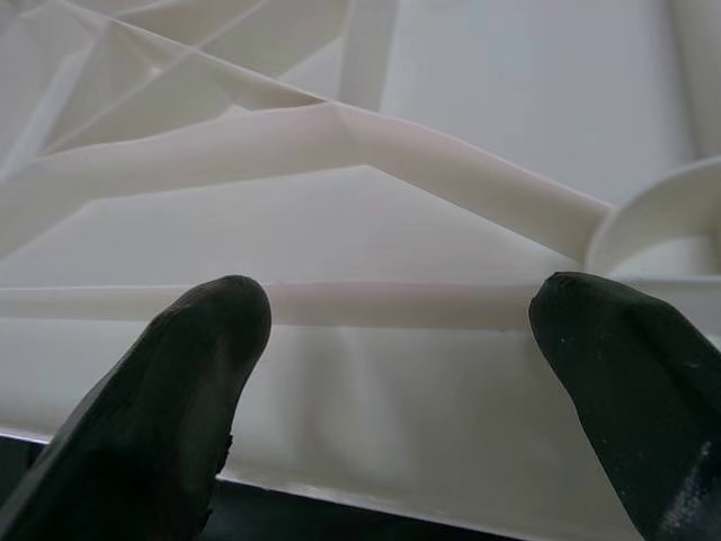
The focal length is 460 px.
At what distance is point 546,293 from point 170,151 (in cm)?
14.1

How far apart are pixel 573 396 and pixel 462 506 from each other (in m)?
0.032

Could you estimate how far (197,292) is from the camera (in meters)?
0.082

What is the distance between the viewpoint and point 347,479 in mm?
111

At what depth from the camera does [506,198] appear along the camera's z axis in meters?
0.124

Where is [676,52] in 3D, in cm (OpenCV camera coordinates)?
(9.5, -6.6, 13.6)

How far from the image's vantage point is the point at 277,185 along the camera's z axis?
0.160 meters

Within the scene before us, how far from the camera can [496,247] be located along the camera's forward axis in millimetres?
124

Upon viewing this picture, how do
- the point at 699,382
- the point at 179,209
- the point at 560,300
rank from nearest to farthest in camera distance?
the point at 699,382 → the point at 560,300 → the point at 179,209

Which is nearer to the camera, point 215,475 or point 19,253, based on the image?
point 215,475

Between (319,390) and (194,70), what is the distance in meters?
0.138

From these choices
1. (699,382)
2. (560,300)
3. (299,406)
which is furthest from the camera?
(299,406)

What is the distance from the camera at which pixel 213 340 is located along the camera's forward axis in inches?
2.92

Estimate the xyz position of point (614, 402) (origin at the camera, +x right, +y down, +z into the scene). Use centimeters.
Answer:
(4.1, 2.2, 7.4)

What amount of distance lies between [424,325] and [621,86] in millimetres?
95

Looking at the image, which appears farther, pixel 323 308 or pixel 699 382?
pixel 323 308

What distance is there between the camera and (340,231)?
145mm

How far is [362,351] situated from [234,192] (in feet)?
0.261

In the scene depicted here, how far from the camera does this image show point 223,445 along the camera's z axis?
7.9cm

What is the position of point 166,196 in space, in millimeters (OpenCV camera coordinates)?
(-75, -28, 173)

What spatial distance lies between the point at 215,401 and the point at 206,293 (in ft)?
0.062

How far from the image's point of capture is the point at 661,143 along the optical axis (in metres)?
0.123

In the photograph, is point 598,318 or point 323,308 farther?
point 323,308
